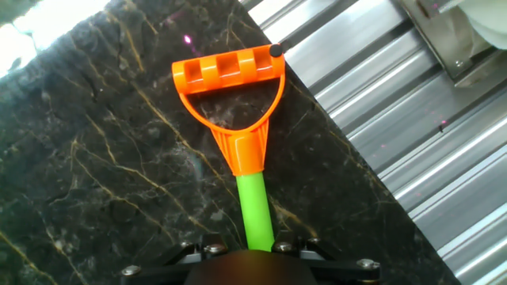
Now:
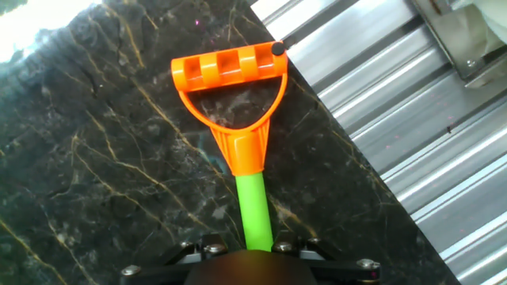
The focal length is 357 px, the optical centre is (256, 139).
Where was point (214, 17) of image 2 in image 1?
[212, 22]
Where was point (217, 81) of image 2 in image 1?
[217, 83]
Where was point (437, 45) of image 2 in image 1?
[427, 47]
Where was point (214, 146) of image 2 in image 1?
[214, 148]
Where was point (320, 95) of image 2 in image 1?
[316, 96]
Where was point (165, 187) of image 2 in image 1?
[166, 190]
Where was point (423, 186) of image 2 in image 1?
[418, 184]
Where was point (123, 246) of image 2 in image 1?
[122, 252]
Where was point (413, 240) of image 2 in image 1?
[410, 237]
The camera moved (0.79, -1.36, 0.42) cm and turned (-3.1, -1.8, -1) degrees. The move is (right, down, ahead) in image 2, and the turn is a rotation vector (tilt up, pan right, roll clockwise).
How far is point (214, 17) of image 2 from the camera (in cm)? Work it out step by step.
In image 1: (212, 22)
Lens distortion: small
Corrected for the turn = (212, 22) rotated by (3.1, 1.8, 1) degrees = (225, 0)
Shift in y = 0 − 17 = -17 px
Pixels from centre = 0 − 139 = -139 px
Depth = (focal length × move down − pixels from centre × move ahead) / shift = (357 × (-1.36) − (-139) × 0.42) / (-17) = (-485.52 − (-58.38)) / (-17) = -427.14 / (-17) = 25.1 cm
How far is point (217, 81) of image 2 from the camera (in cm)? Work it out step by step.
In image 1: (217, 83)
Lens distortion: small
Corrected for the turn = (217, 83) rotated by (3.1, 1.8, 1) degrees = (229, 63)
Shift in y = 63 − 81 = -18 px
Pixels from centre = 63 − 139 = -76 px
Depth = (focal length × move down − pixels from centre × move ahead) / shift = (357 × (-1.36) − (-76) × 0.42) / (-18) = (-485.52 − (-31.92)) / (-18) = -453.6 / (-18) = 25.2 cm
